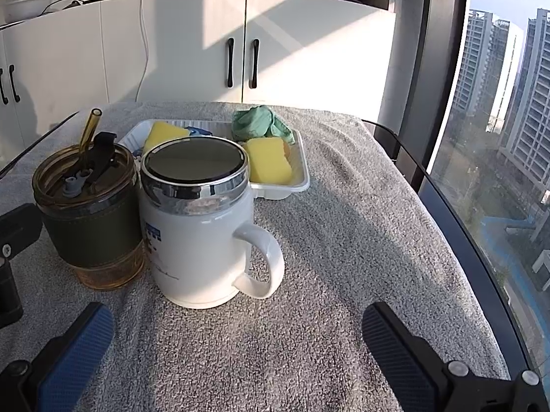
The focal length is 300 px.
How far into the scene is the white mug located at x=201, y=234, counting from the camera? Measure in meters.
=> It's roughly 0.198 meters from the lens.
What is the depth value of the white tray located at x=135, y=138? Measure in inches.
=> That's 18.3 inches.
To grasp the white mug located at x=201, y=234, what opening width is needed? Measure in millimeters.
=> Best guess: 80 millimeters.
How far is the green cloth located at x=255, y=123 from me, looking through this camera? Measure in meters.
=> Depth: 0.411 meters.
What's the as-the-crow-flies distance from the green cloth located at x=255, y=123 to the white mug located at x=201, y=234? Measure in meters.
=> The distance is about 0.262 meters.
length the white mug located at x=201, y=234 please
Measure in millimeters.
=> About 135 millimeters, I think.
